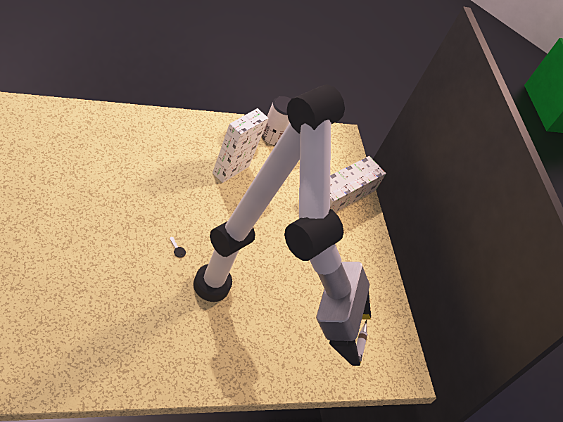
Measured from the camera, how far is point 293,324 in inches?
64.58

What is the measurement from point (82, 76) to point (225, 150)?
1.638 metres

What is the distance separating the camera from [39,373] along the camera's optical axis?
4.627 feet

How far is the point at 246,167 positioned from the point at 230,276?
354mm

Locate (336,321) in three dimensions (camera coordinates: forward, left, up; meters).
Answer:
(1.183, -0.088, -0.176)

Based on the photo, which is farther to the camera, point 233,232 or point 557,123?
point 557,123

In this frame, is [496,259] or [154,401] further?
[496,259]

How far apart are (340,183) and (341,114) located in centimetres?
67.8

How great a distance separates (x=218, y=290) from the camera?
1596 millimetres

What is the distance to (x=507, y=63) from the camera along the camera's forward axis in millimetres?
4169

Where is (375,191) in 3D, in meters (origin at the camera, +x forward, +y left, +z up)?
(1.961, -0.247, 0.051)

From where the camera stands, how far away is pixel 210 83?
3.371 m

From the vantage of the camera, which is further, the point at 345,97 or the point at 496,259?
the point at 345,97

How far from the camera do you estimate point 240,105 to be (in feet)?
10.955

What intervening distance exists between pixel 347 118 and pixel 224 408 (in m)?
2.214

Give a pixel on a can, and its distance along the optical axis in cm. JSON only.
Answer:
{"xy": [276, 120], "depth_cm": 188.2}

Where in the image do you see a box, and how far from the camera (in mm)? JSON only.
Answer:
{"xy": [239, 145], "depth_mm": 1732}

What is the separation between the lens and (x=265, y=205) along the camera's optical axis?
1356mm

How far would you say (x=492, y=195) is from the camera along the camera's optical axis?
166.9 centimetres
